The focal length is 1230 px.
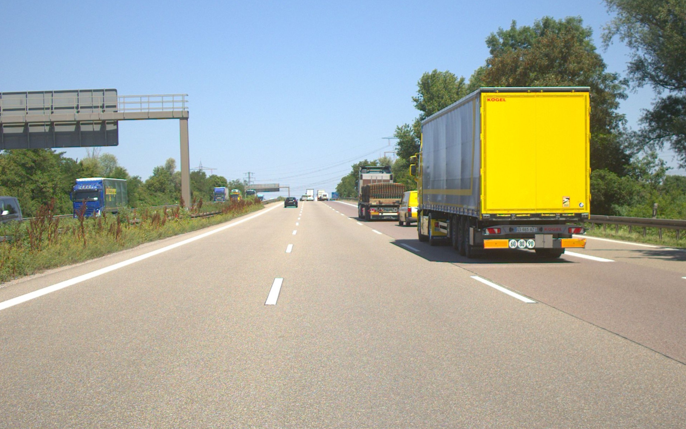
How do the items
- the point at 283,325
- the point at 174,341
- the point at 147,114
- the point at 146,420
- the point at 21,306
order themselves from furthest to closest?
the point at 147,114, the point at 21,306, the point at 283,325, the point at 174,341, the point at 146,420

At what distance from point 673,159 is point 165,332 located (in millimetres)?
50198

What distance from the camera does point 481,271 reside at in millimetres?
25579

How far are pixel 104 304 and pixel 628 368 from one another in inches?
365

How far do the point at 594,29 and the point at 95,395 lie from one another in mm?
72254

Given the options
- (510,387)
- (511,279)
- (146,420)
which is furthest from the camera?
(511,279)

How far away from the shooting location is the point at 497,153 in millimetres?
27188

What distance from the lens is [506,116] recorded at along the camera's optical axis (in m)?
27.0

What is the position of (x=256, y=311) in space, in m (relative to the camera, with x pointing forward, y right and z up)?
(16.75, -1.18, -1.32)

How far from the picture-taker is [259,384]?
404 inches

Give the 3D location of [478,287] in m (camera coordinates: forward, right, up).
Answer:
(20.92, 2.31, -1.23)

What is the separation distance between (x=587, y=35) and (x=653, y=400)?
61086 millimetres

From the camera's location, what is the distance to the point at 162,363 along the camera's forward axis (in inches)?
453

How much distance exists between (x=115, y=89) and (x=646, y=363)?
222 feet

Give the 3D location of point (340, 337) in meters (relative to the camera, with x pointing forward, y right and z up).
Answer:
(13.79, -0.03, -1.37)

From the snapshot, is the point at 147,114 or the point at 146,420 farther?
the point at 147,114

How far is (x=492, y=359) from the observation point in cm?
1177

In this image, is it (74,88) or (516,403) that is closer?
(516,403)

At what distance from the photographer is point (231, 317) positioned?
16.0 m

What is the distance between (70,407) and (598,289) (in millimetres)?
13072

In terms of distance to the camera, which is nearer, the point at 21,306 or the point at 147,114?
the point at 21,306

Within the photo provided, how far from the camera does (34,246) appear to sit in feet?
94.6

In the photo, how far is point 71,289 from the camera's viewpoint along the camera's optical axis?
21340 mm
